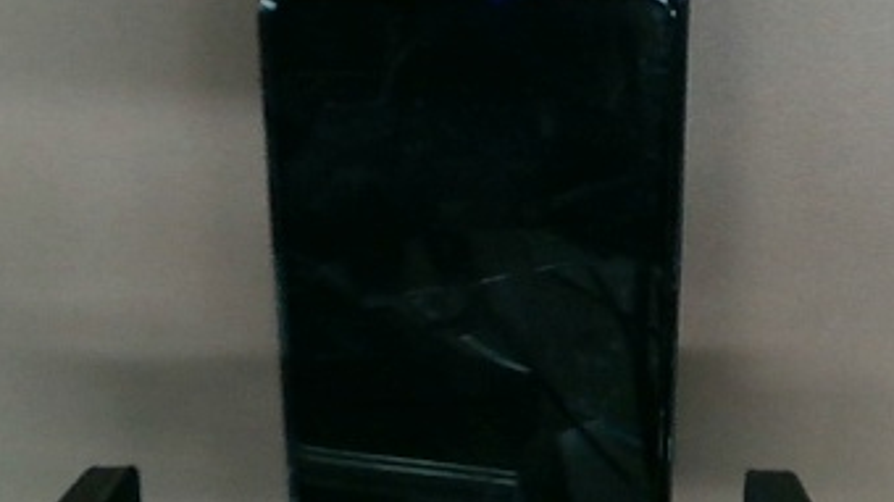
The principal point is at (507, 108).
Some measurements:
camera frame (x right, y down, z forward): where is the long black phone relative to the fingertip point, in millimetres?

[5, -24, 7]

